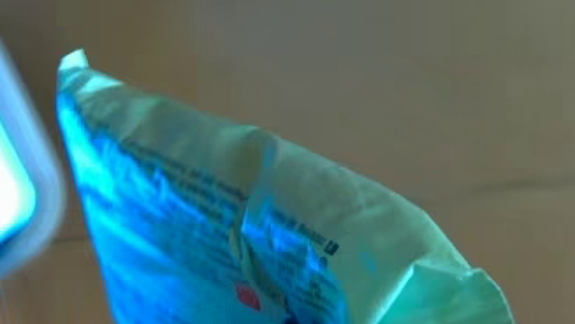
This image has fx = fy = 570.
Which sits in front relative to the camera, the spot at pixel (433, 273) or the spot at pixel (387, 9)? The spot at pixel (433, 273)
depth check: the spot at pixel (23, 162) vs the spot at pixel (331, 0), which is farther The spot at pixel (331, 0)
How much distance lies between the spot at pixel (538, 303) and the spot at pixel (23, 162), point to point? Roughly is fine. 0.22m
